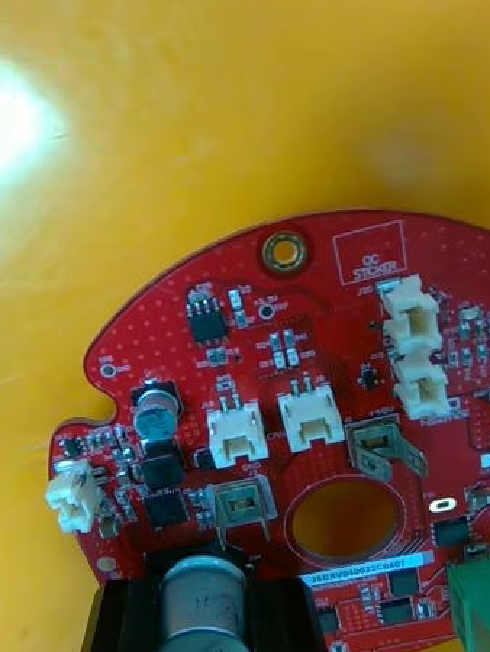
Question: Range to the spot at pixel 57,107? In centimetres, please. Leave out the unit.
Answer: 9.0

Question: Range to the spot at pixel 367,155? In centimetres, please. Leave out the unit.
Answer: 9.8

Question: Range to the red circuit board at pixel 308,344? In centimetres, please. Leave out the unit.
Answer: 9.1

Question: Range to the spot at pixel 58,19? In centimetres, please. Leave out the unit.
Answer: 8.7

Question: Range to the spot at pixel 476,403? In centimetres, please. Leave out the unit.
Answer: 9.7

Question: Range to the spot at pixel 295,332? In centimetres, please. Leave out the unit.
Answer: 9.0

